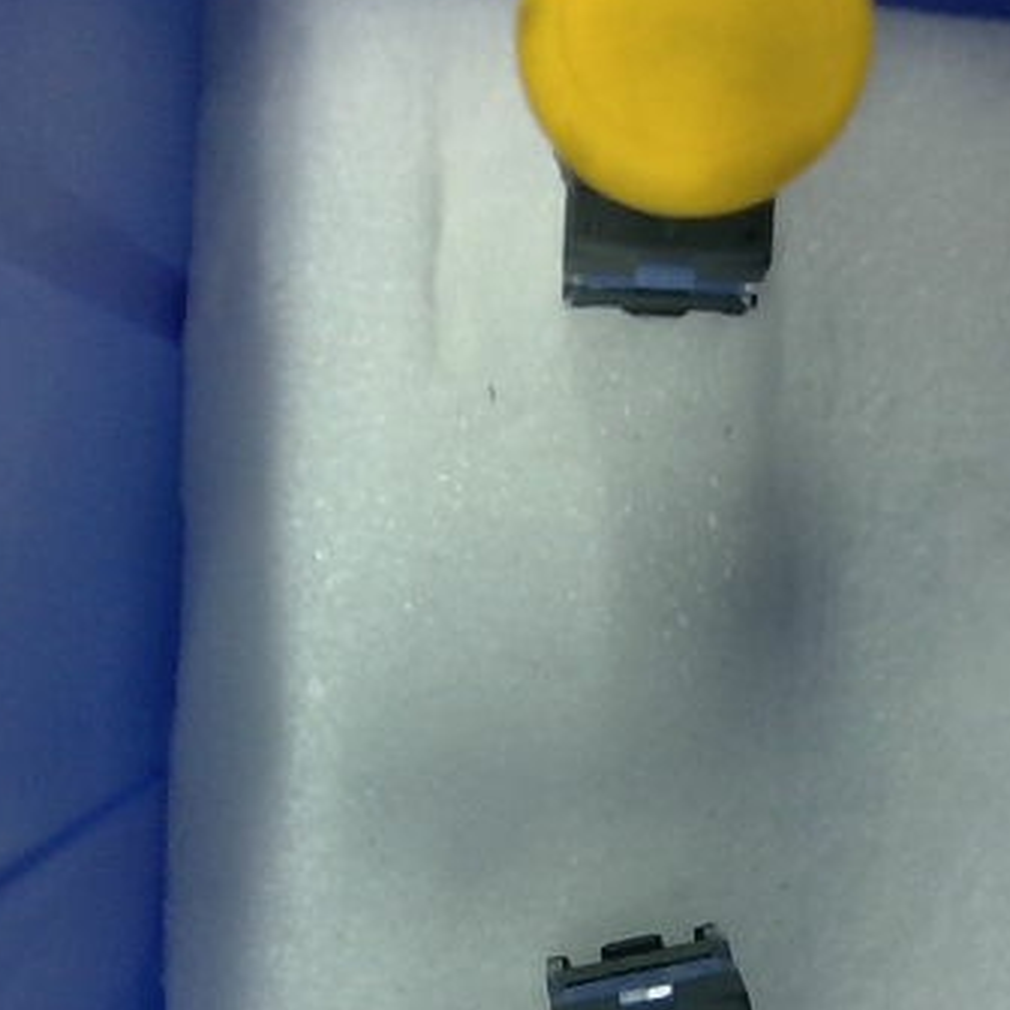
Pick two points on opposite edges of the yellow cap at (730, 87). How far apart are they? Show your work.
Actual size: about 3.5 cm
Edge pixels: (527, 87), (861, 87)
Size in pixels = 861 - 527 = 334 px
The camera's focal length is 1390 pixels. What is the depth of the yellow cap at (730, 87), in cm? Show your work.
Distance from the camera = focal length * actual size / size in pixels = 1390 * 3.5 / 334 = 14.6 cm
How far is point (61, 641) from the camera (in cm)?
18.2
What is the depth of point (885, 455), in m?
0.23
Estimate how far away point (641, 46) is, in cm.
14.5
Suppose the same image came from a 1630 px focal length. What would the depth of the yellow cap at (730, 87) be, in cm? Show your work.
Distance from the camera = focal length * actual size / size in pixels = 1630 * 3.5 / 334 = 17.1 cm
